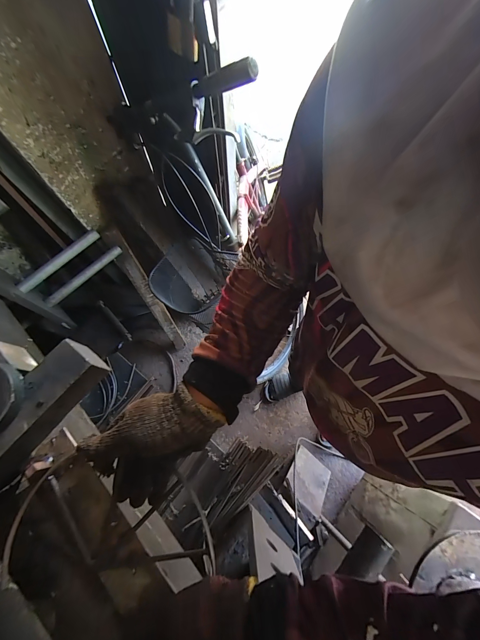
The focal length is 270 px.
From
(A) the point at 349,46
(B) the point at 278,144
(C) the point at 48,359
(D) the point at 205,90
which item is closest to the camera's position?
(A) the point at 349,46

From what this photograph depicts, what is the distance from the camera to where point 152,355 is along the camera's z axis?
1.27 m

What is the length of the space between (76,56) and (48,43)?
54 mm

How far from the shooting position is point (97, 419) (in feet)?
2.74

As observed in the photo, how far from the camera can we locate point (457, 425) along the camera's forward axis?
0.636ft

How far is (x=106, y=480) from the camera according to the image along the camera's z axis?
1.006 ft

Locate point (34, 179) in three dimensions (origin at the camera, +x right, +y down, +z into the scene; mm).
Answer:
(-559, -383, 725)

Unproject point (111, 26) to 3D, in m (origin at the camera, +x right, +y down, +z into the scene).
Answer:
(-0.263, -0.601, 0.544)

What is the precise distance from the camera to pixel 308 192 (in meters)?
0.21

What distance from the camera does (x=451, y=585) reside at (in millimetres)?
356

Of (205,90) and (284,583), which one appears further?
(205,90)

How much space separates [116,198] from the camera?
0.86m

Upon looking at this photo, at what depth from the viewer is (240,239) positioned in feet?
2.77

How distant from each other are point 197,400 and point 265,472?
63.9 centimetres

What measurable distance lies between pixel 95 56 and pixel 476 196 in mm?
835

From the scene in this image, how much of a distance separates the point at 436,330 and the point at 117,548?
36.3 cm

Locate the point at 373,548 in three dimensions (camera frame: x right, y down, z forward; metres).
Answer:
(0.155, 0.265, 0.308)

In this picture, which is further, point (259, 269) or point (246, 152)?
point (246, 152)

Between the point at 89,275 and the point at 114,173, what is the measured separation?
33.0 centimetres

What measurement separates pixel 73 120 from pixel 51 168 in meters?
0.13

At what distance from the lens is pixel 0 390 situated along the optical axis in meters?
0.28

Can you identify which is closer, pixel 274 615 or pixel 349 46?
pixel 349 46

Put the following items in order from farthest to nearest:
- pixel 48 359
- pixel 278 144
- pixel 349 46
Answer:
pixel 278 144 → pixel 48 359 → pixel 349 46
